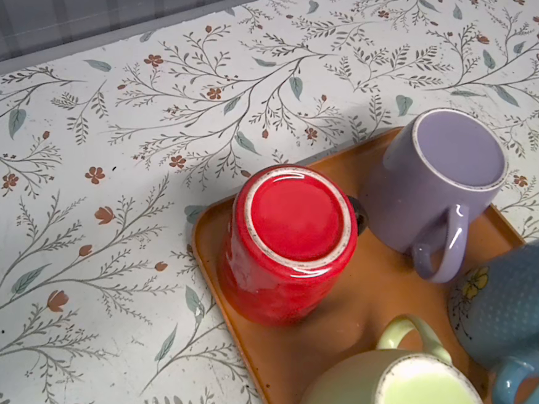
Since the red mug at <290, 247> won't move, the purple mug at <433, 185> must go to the left in the image to meet it.
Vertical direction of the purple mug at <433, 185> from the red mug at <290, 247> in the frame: up
